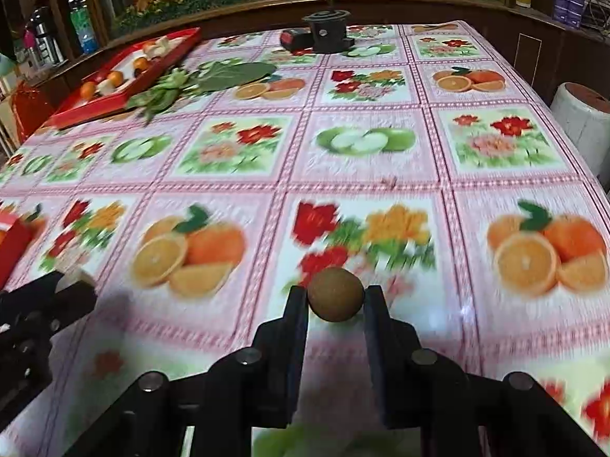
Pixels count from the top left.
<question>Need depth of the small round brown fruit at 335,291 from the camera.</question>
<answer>Around 10.9 cm</answer>
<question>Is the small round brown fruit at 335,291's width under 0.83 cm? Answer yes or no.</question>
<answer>No</answer>
